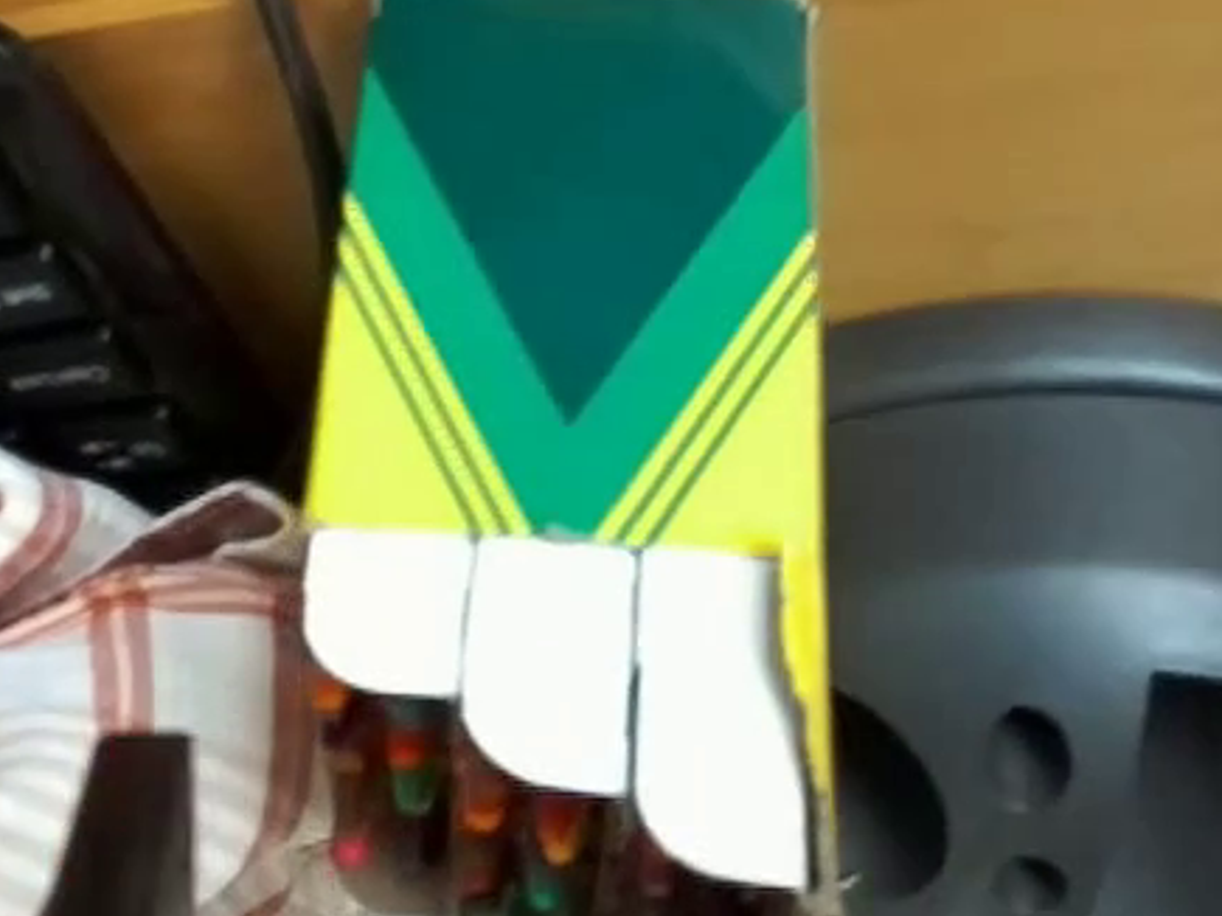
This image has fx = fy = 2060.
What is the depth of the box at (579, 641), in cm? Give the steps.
Actual size ≈ 5.4 cm
Edge pixels: (330, 680), (822, 604)
Size in the image = √((822 − 330)² + (680 − 604)²) = 498 px
Depth = focal length × actual size / size in the image = 2060 × 5.4 / 498 = 22.3 cm
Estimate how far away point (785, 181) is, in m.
0.25
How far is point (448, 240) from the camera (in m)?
0.25
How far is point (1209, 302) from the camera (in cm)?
31.2
